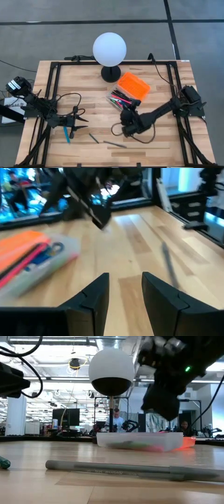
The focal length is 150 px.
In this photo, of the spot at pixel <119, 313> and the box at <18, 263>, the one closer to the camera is the spot at pixel <119, 313>.
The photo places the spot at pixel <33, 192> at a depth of 331 centimetres.
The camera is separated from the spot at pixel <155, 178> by 59 centimetres.
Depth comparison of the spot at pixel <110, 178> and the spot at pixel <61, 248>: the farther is the spot at pixel <61, 248>.
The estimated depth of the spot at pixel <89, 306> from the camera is 6 centimetres.
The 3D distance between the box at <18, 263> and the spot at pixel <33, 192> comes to 361 centimetres.
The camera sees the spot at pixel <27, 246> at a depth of 39 centimetres.
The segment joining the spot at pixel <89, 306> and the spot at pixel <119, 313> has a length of 17 centimetres.
